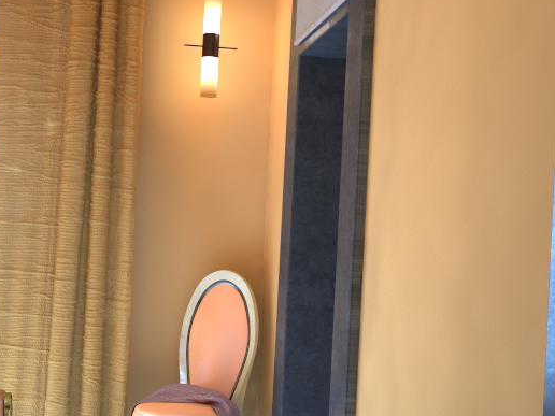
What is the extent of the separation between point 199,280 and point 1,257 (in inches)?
40.9

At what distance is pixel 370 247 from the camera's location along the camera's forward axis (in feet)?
10.6

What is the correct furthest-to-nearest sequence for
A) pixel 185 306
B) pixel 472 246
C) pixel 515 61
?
pixel 185 306 → pixel 472 246 → pixel 515 61

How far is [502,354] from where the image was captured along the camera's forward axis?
2159mm

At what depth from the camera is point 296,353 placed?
4.33 metres

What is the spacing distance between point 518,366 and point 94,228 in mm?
3046

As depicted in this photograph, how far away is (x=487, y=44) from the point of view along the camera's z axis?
2.35 m

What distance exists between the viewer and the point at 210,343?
15.8 ft

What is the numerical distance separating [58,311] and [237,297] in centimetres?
90

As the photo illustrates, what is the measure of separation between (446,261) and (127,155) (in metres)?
2.62

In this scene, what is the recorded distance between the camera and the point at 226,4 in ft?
16.8

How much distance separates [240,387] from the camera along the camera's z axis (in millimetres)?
4729

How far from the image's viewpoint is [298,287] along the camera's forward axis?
4.34 metres

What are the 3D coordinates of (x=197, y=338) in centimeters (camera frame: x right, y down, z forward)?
(-41, 67, 487)

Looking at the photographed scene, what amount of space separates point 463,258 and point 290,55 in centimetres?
232

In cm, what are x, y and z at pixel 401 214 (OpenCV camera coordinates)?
(37, 2, 292)

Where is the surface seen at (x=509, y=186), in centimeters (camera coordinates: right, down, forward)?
(52, -5, 218)

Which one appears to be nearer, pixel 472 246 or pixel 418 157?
pixel 472 246

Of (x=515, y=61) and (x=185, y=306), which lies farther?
(x=185, y=306)

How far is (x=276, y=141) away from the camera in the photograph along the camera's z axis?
4980 mm

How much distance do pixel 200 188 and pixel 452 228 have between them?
107 inches

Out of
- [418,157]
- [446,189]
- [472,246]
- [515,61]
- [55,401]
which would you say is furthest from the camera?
[55,401]

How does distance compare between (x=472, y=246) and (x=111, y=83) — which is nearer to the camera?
(x=472, y=246)
